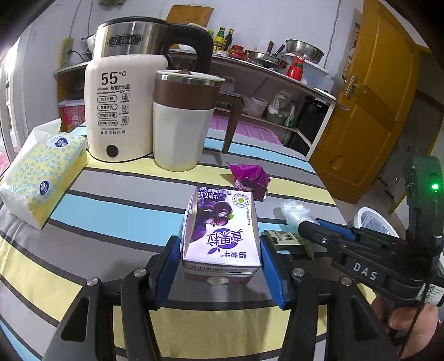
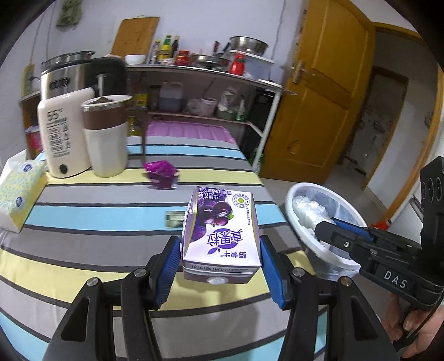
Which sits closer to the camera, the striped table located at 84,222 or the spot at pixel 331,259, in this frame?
The striped table located at 84,222.
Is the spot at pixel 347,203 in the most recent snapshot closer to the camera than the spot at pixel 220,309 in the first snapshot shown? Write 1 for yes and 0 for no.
0
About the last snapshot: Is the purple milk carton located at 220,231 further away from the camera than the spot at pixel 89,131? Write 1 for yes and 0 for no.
0
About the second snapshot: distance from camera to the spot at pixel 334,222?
151 mm.
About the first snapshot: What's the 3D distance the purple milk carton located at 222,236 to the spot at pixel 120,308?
106 mm.
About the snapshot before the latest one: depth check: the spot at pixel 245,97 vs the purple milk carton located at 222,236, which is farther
The spot at pixel 245,97.
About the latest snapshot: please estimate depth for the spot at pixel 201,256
98 mm.
